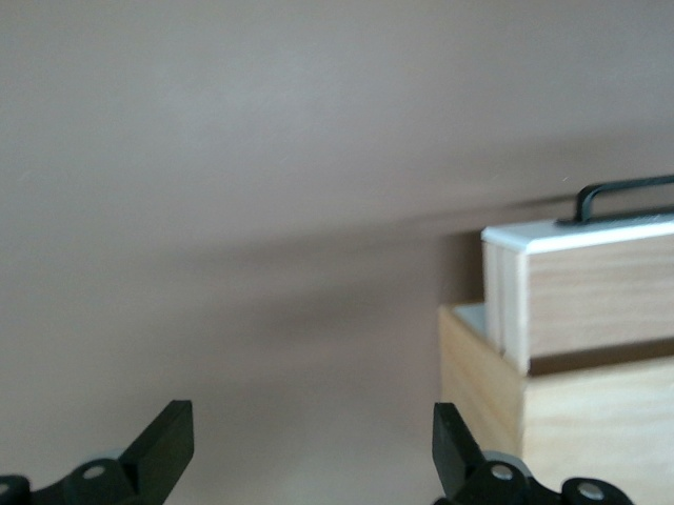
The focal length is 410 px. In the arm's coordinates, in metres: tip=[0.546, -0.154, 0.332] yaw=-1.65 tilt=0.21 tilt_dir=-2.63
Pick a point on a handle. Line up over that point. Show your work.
Handle: pixel (583, 200)
Spot straight below the gripper: (298, 238)
Gap right in the picture ≈ 0.262 m
Gap up in the picture ≈ 0.052 m
Picture right, in the arm's axes = (cos(yaw), sin(yaw)) = (cos(-1.65), sin(-1.65)) = (-0.079, -0.997)
Picture up, in the arm's axes = (-sin(yaw), cos(yaw)) = (0.997, -0.079)
Move = gap right * picture right + gap up * picture up = 0.262 * (-0.079, -0.997) + 0.052 * (0.997, -0.079) = (0.031, -0.265) m
Goal = tip + move = (0.546, -0.154) + (0.031, -0.265) = (0.577, -0.419) m
Distance to move = sqrt(0.031^2 + (-0.265)^2) = 0.267 m
Lined up before moving (within 0.02 m)? 0.267 >= 0.02, so no
